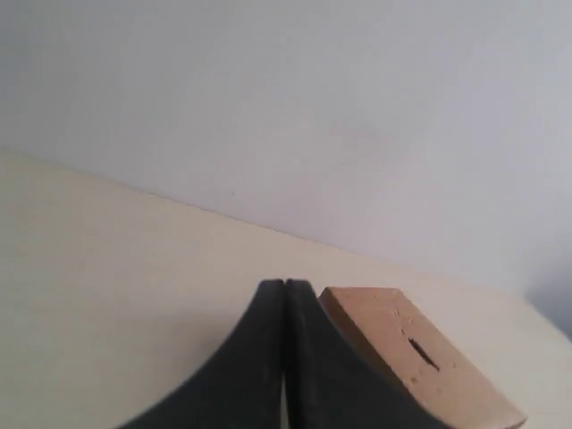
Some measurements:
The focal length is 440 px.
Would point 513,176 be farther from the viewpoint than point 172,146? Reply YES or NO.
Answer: YES
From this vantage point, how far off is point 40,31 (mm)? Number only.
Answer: 557
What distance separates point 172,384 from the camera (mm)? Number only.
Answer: 423
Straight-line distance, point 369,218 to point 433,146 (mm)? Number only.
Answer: 177
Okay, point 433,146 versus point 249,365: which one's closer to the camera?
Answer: point 249,365
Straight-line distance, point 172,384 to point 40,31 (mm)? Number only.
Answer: 453
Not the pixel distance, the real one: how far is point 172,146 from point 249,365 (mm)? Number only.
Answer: 632
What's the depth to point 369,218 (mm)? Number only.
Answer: 844
